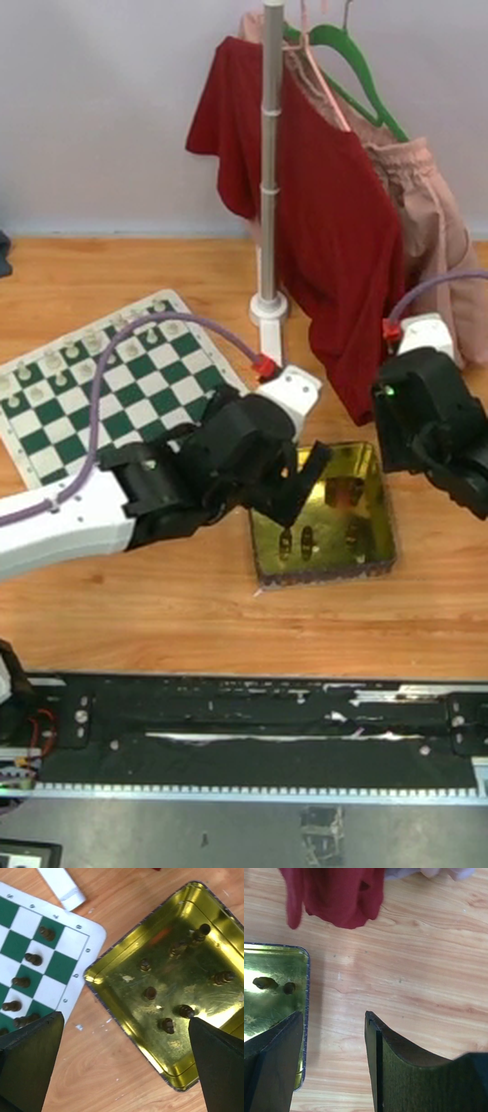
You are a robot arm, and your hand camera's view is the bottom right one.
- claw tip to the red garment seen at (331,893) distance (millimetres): 102
